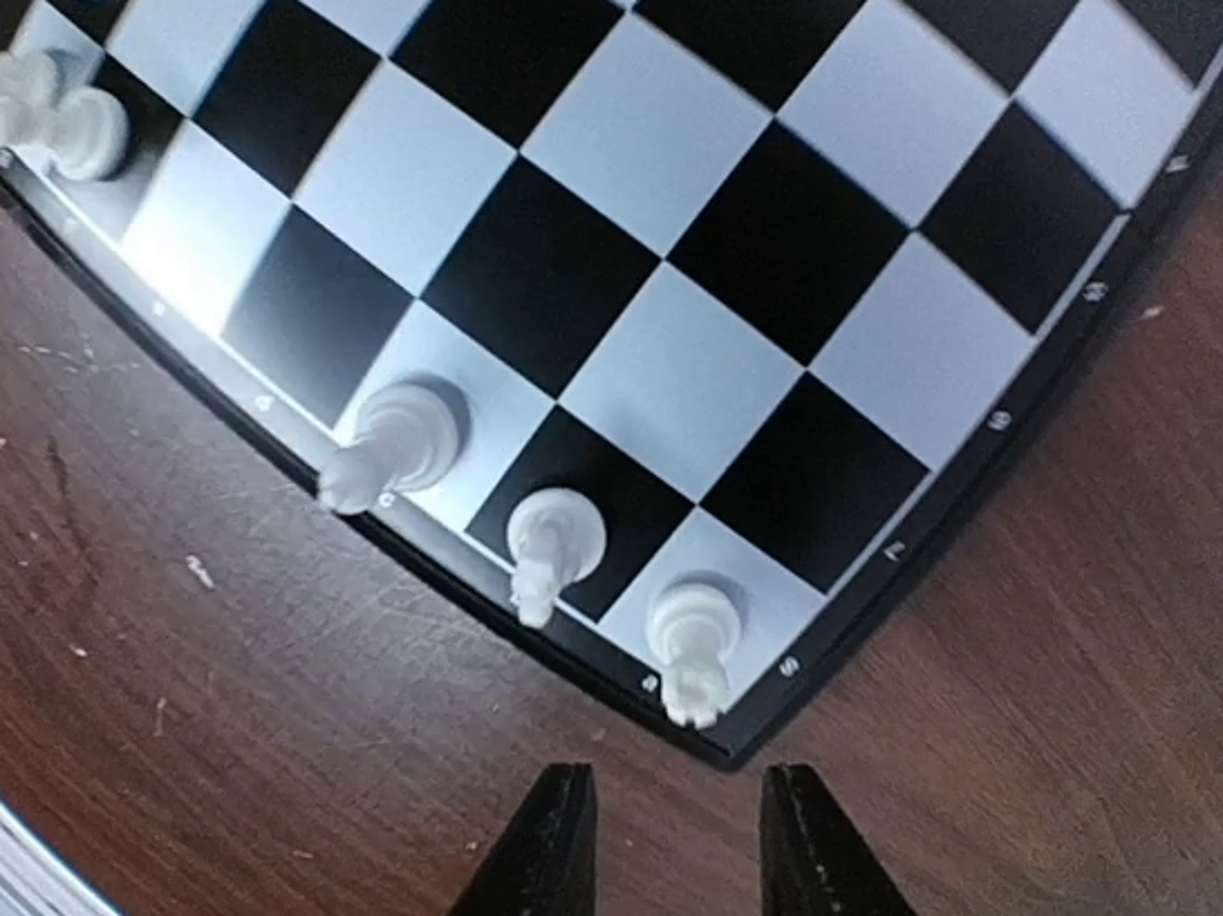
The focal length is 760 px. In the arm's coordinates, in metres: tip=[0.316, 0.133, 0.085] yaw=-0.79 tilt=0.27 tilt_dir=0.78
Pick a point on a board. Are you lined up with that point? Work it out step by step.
Board: at (755, 180)
Going straight down, the gripper lands at: (676, 653)
Error right in the image ≈ 0.015 m
Error up in the image ≈ 0.085 m
Image right, in the arm's axes = (cos(yaw), sin(yaw)) = (cos(-0.79), sin(-0.79)) = (0.704, -0.710)
Image up, in the arm's axes = (-sin(yaw), cos(yaw)) = (0.710, 0.704)
Move = error right · image right + error up · image up = 0.015 · (0.704, -0.710) + 0.085 · (0.710, 0.704) = (0.071, 0.049) m
New position = tip + move = (0.316, 0.133) + (0.071, 0.049) = (0.387, 0.182) m
Distance to move = √(0.071² + 0.049²) = 0.086 m
Lined up (within 0.02 m)? 0.086 ≥ 0.02, so no
